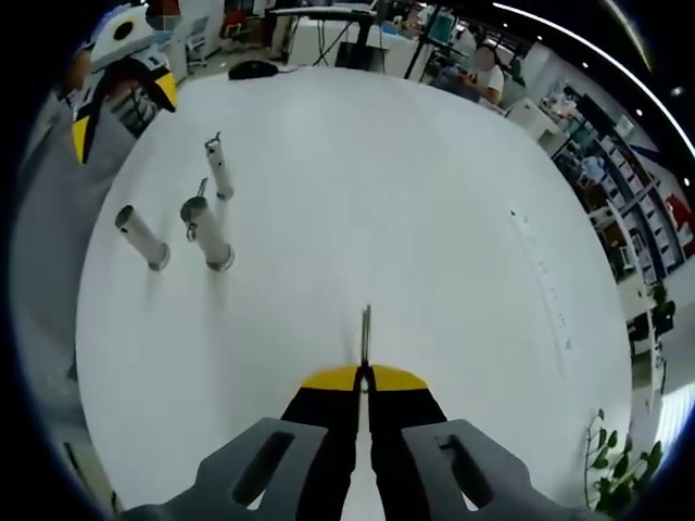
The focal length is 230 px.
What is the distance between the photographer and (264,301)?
0.159m

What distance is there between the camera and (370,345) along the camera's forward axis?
0.535 feet

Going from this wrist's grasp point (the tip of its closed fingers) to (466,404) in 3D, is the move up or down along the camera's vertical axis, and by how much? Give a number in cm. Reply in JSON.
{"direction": "down", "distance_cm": 5.8}

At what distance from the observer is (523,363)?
7.34 inches

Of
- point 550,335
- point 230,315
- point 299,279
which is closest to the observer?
point 230,315

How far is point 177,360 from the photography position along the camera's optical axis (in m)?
0.120

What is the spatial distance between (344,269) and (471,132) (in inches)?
17.30

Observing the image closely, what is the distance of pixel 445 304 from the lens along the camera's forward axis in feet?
0.637

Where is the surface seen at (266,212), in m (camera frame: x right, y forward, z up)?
(-0.083, 0.191, 0.048)

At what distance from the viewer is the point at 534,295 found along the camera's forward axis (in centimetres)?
23.2

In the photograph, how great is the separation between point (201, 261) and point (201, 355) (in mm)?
76

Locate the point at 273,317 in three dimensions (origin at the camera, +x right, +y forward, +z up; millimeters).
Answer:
(-62, 156, -38)

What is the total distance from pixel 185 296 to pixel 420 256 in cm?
20.8

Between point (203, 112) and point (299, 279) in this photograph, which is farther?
point (203, 112)

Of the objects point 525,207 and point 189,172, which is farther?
point 525,207

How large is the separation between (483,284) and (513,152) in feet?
1.485

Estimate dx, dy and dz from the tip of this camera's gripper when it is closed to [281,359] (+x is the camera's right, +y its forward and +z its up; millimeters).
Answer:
(-57, 19, -4)

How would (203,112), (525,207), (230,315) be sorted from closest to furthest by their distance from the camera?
(230,315), (203,112), (525,207)

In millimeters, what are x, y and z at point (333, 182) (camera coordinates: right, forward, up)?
(-26, 225, 84)

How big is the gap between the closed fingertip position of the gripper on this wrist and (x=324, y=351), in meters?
0.041

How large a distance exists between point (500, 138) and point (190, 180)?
0.650 metres

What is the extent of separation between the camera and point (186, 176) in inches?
7.39

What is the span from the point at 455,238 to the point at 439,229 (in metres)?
0.021

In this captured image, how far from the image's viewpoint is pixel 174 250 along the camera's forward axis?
15.4 centimetres

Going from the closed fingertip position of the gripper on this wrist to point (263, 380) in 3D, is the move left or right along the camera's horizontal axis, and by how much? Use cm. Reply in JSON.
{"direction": "left", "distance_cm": 7.0}

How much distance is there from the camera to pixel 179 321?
5.23 inches

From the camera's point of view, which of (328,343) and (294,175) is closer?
(328,343)
